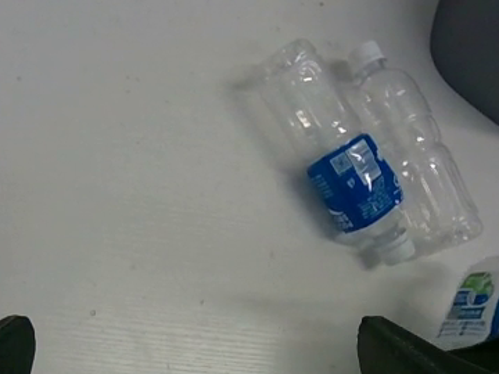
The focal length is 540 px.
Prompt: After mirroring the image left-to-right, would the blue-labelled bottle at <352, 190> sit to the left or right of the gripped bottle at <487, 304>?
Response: right

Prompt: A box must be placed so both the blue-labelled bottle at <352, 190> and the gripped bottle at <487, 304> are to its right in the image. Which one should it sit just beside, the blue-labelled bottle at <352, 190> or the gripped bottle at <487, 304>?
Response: the blue-labelled bottle

